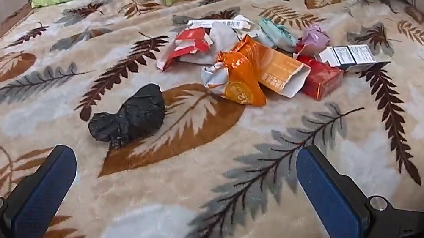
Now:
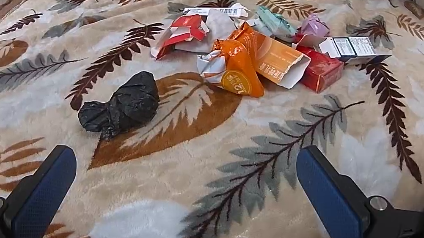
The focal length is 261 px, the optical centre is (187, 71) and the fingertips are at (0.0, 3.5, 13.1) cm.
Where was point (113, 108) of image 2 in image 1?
[122, 118]
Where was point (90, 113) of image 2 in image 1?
[100, 124]
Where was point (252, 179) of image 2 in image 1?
[255, 184]
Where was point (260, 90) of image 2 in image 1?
[262, 100]
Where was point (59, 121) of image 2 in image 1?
[69, 131]
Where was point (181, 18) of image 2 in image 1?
[185, 31]
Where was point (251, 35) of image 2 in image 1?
[253, 47]
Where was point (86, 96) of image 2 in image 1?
[95, 107]
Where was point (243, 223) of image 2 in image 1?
[246, 226]
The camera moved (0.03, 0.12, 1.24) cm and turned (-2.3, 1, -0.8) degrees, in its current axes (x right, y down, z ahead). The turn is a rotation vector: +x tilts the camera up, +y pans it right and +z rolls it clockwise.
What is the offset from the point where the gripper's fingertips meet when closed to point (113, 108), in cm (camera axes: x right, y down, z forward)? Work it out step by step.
Match in image 1: (122, 118)
Lens distortion: small
With the camera's turn undone = (122, 118) rotated by (2.3, -1, 0.8) degrees = (117, 107)
Disparity in x = 117 - 113 = 4 px, too small to triangulate
Depth ≈ 22.4 cm
Right of the camera ≈ -6.5 cm
Down from the camera ≈ 3.3 cm
From the fingertips = (right, down, depth) - fingertips = (-6.5, 3.3, 22.4) - (0.0, 3.5, 13.1) = (-6.5, -0.2, 9.3) cm
Would closing now pinch that exact spot? no
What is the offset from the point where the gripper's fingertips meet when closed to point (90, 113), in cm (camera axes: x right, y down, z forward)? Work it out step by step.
Match in image 1: (100, 124)
Lens distortion: small
With the camera's turn undone = (100, 124) rotated by (2.3, -1, 0.8) degrees = (95, 112)
Disparity in x = 95 - 90 = 5 px, too small to triangulate
Depth ≈ 22.1 cm
Right of the camera ≈ -8.7 cm
Down from the camera ≈ 3.8 cm
From the fingertips = (right, down, depth) - fingertips = (-8.7, 3.8, 22.1) - (0.0, 3.5, 13.1) = (-8.7, 0.3, 9.0) cm
Would closing now pinch that exact spot? no
